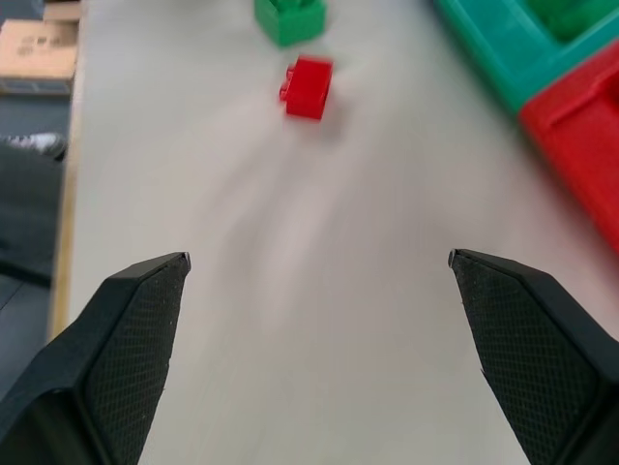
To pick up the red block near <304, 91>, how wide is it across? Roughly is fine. 2 centimetres
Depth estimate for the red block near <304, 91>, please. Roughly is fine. 18 centimetres
